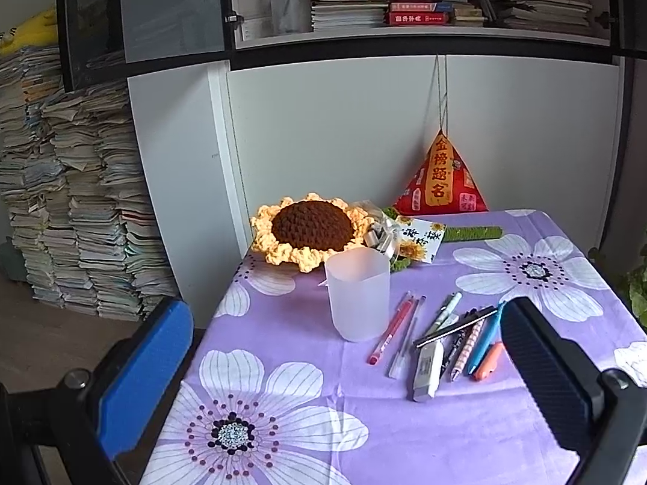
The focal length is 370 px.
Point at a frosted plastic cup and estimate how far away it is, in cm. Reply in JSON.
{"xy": [357, 293], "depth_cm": 39.5}
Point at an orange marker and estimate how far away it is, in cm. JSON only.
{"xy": [487, 361], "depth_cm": 36.1}
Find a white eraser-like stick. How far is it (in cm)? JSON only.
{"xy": [426, 369], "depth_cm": 35.6}
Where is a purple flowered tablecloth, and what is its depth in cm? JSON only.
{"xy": [408, 463], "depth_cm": 26.6}
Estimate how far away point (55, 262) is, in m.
1.110
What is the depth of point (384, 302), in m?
0.421
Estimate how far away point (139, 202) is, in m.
0.990
